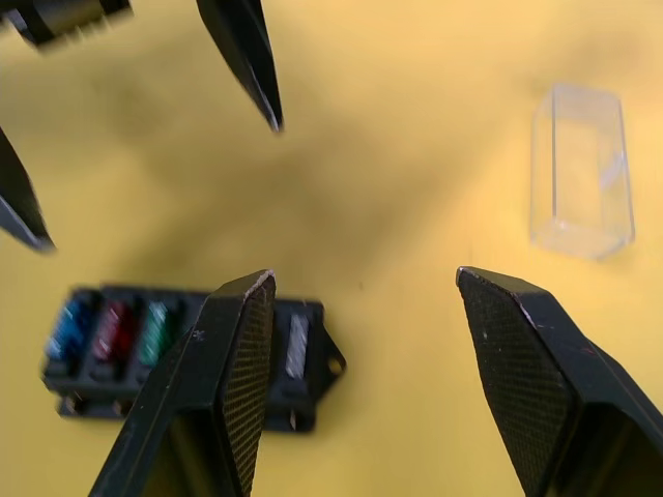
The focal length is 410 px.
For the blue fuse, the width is 1.1cm.
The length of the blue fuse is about 2.0cm.
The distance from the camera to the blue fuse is 13.7cm.
